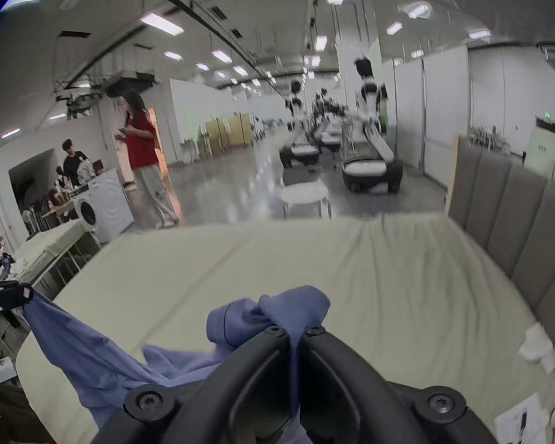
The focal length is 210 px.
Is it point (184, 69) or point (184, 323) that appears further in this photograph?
point (184, 69)

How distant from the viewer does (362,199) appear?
2128mm

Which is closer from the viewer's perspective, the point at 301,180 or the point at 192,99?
the point at 301,180

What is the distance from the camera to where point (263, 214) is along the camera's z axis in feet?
7.294

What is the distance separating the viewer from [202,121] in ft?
22.419

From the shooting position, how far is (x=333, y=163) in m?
3.601

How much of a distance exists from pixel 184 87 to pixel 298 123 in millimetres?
5349

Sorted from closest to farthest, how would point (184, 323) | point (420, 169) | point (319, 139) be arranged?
point (184, 323), point (420, 169), point (319, 139)

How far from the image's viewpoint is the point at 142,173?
1904 millimetres

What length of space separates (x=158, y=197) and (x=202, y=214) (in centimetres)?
59.9

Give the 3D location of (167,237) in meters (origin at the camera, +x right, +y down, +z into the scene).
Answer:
(-0.578, 0.078, 0.999)

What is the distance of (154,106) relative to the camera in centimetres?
559.7

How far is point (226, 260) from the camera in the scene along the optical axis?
75.4 centimetres

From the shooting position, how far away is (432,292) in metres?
0.446

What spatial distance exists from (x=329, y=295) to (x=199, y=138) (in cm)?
769.7

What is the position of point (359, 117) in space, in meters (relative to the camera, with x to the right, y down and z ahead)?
(0.819, -1.078, 1.844)

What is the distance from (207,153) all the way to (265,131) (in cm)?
225.7

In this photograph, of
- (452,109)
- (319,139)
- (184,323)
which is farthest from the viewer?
(319,139)

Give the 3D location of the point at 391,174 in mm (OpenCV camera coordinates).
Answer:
(1234, -535, 2014)

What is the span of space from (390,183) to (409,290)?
6.321 feet

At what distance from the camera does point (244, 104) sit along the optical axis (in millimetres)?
6916

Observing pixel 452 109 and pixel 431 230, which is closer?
pixel 431 230

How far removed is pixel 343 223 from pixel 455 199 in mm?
552
